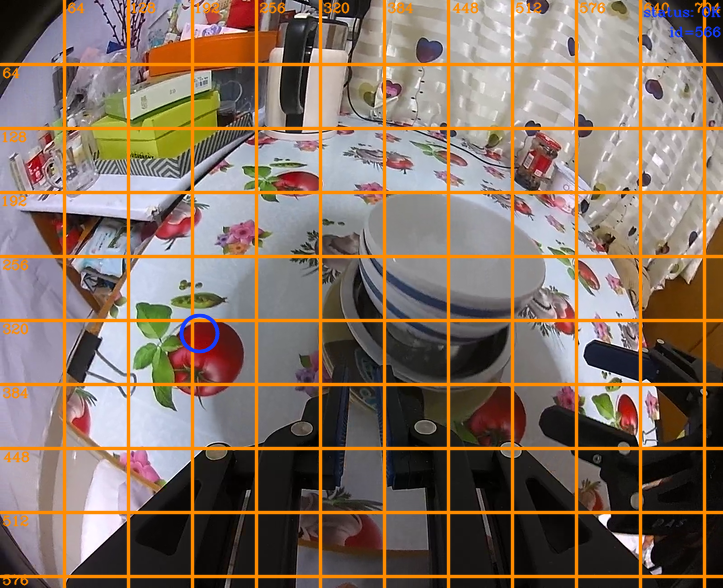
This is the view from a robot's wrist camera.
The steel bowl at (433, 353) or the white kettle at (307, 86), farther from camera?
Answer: The white kettle
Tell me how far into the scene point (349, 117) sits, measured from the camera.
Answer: 55.6 cm
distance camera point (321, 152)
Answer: 40.5 cm
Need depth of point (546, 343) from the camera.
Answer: 25.6 cm
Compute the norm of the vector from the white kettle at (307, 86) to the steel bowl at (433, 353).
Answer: 44.2 cm
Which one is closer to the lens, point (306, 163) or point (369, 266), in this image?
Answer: Point (369, 266)
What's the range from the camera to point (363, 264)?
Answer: 14.7 cm
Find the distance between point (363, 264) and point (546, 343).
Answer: 24.1 cm
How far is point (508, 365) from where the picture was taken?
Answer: 23.3 cm
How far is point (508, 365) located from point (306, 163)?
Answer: 37.6 cm
